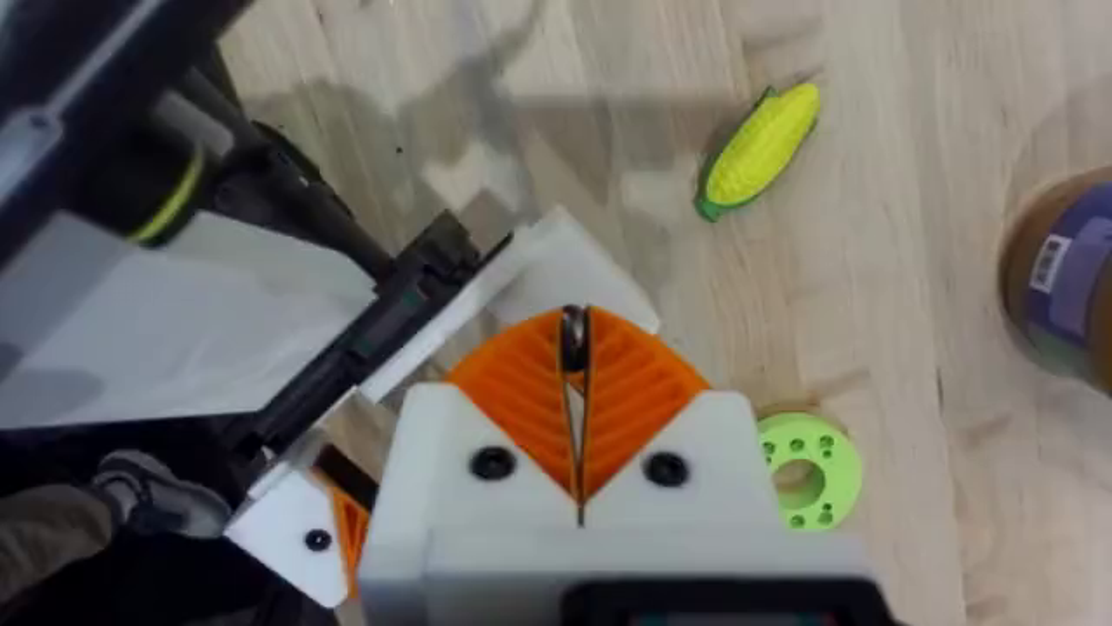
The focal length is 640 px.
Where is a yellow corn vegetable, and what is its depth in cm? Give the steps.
Pixel: (760, 146)
Endpoints: (698, 213), (815, 85)
Span in the image = √((815 - 698)² + (213 - 85)²) = 173 px
Physical span ≈ 9.5 cm
Distance from the camera = focal length × physical span / span in the image = 640 × 9.5 / 173 = 35.1 cm
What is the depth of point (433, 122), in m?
0.372
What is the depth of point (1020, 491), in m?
0.455
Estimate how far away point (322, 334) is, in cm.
19.3
